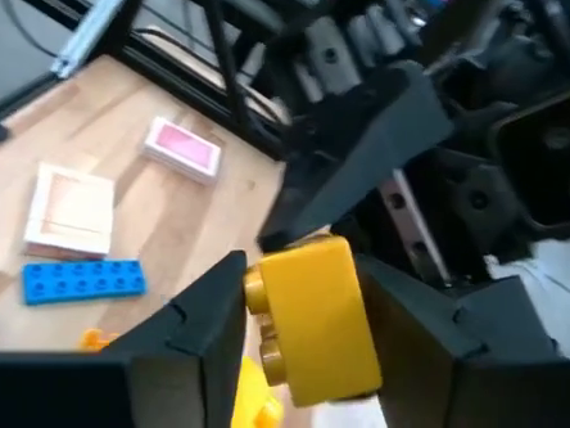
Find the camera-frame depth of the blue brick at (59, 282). 0.331 m.
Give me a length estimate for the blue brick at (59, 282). 0.095 m.
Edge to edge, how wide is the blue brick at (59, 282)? 0.030 m.
